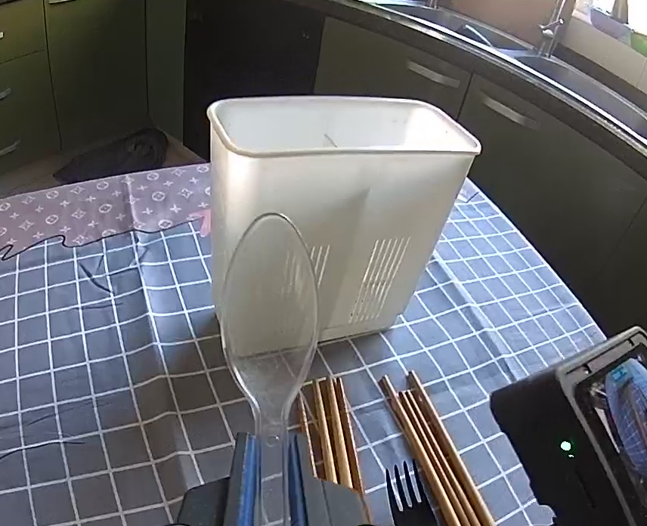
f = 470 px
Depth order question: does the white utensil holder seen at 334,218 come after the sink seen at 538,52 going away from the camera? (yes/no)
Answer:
No
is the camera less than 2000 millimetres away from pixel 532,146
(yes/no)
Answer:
Yes
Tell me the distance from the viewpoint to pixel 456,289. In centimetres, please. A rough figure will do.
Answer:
Roughly 40 centimetres
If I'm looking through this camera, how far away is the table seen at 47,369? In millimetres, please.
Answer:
Roughly 268 millimetres
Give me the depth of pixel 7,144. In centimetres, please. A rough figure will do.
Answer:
Roughly 141 centimetres
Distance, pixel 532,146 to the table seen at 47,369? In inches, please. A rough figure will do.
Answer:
Roughly 34 inches
